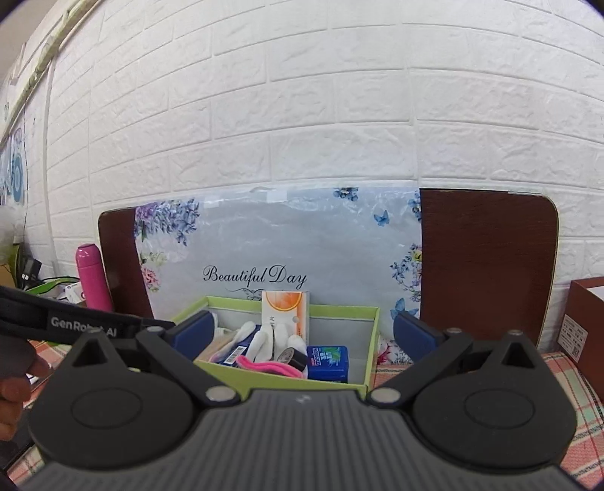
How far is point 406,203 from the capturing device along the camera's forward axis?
32.4 centimetres

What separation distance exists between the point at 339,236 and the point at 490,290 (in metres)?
0.220

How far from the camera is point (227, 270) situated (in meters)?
0.417

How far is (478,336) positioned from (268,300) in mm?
306

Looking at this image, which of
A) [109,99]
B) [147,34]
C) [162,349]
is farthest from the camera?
[109,99]

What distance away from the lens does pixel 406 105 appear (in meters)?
0.316

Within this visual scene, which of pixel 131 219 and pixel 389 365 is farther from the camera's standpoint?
pixel 131 219

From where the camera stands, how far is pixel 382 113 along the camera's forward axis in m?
0.328

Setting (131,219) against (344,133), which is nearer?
(344,133)

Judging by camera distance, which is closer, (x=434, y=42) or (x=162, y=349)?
(x=162, y=349)

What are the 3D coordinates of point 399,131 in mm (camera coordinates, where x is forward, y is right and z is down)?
(328, 125, -146)

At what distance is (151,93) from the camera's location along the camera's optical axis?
0.421 m

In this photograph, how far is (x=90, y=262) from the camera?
1.513 feet

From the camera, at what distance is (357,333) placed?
0.367m

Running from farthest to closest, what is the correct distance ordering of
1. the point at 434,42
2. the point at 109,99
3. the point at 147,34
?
the point at 109,99 > the point at 147,34 > the point at 434,42

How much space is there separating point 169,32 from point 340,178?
449 mm

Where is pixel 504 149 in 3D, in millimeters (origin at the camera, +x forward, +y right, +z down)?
(287, 268, -127)

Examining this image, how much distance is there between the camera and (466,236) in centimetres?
30.9

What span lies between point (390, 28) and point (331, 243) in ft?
1.051

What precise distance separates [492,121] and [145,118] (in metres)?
0.581

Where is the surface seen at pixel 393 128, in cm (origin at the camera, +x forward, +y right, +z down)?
(32.9, 11.8, -14.9)

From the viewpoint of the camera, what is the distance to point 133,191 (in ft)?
1.573

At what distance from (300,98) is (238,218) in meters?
0.192
